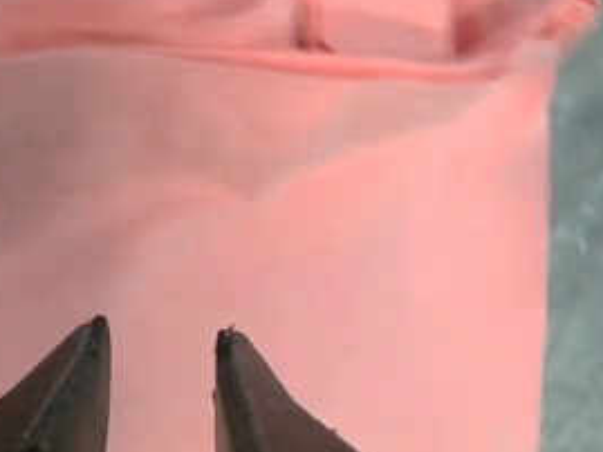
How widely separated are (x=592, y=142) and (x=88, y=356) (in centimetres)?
31.1

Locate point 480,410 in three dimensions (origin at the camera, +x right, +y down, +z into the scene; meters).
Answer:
(0.072, 0.075, 0.366)

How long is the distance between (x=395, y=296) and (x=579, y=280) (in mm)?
125

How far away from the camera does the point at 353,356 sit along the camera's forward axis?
1.008 feet

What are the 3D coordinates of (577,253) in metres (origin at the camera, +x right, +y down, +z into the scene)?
(0.119, 0.013, 0.399)

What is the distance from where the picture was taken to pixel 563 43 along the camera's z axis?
35.2 centimetres

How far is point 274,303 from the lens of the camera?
27.9 cm

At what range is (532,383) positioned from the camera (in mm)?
392

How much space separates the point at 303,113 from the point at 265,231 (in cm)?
3.8

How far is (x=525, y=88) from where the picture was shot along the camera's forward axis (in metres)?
0.335

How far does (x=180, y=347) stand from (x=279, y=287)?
39mm

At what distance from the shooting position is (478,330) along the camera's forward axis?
35.3 centimetres

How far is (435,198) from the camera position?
0.320m

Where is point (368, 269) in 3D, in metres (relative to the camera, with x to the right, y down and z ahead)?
(0.022, 0.015, 0.304)

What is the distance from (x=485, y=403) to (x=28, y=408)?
0.961 ft

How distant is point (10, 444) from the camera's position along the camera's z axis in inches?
3.48

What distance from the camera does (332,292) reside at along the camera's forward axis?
0.294 m

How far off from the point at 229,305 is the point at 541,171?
15.8 cm
